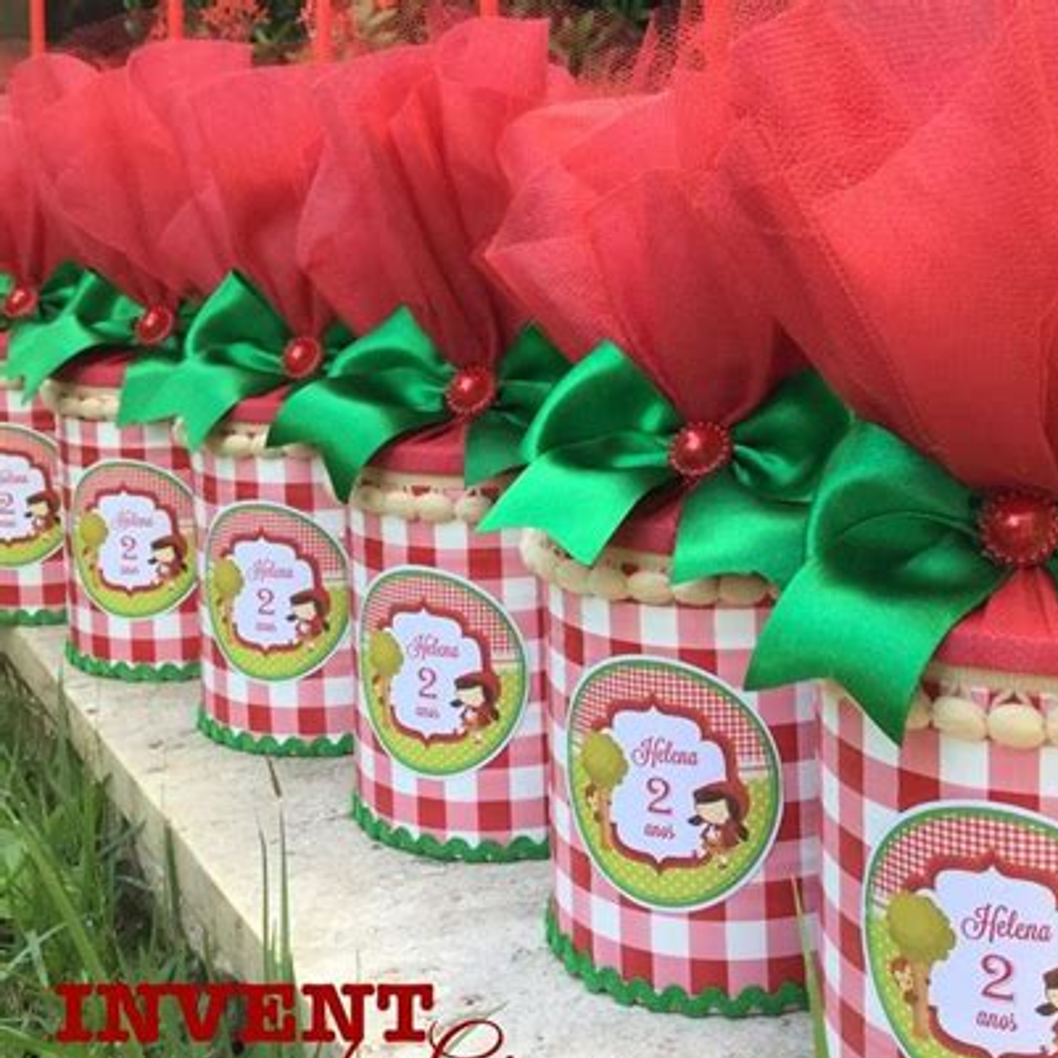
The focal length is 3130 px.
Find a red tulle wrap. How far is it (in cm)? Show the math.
Pixel: (426, 183)
Endpoints: (370, 328), (465, 22)
Span in the image = sqrt((465 - 370)^2 + (328 - 22)^2) = 320 px
True span ≈ 7.3 cm
Distance = focal length * true span / span in the image = 3130 * 7.3 / 320 = 71.4 cm
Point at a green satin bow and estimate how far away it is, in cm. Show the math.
Pixel: (634, 463)
Endpoints: (526, 457), (819, 478)
Span in the image = sqrt((819 - 526)^2 + (478 - 457)^2) = 294 px
True span ≈ 5.8 cm
Distance = focal length * true span / span in the image = 3130 * 5.8 / 294 = 61.7 cm
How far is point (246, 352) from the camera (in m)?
0.827
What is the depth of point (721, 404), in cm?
62.4
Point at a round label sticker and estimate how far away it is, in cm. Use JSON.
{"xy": [1006, 956], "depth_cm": 54.3}
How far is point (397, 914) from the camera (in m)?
0.719
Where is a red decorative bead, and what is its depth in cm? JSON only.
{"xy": [1019, 529], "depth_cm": 53.6}
